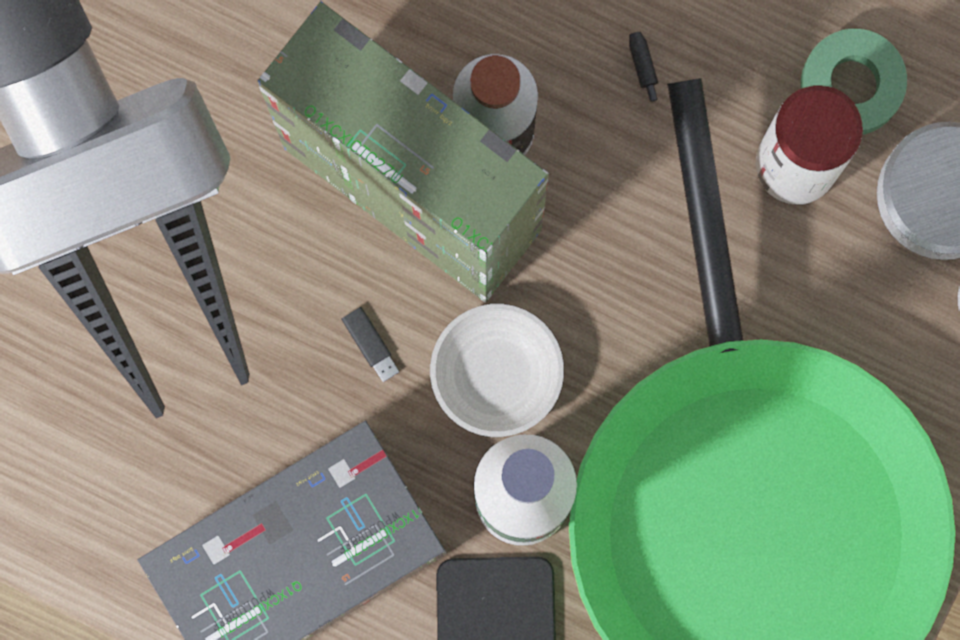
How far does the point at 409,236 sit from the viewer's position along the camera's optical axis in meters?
1.82

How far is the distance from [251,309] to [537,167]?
292mm

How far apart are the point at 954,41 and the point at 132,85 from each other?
0.54m

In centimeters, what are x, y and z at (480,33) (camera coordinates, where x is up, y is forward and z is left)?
(18.6, 188.0, 0.0)

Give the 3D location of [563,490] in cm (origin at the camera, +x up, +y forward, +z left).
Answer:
(-9.9, 168.5, -4.9)

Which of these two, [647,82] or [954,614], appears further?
[954,614]

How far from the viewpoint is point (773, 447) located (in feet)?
6.05

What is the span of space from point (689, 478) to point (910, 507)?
0.14m

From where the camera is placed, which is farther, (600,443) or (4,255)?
(600,443)

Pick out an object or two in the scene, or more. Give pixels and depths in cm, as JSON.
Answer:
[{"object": "plug", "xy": [370, 343], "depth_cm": 184.9}]

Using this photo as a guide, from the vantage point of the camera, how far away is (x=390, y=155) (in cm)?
164.4

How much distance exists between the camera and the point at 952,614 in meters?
2.53

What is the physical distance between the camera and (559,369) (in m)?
1.83

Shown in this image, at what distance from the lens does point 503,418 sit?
1842 millimetres

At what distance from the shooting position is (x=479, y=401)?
6.062ft

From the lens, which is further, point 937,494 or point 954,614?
point 954,614

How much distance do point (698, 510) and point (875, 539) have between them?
11.4 centimetres

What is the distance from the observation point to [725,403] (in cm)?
184.7
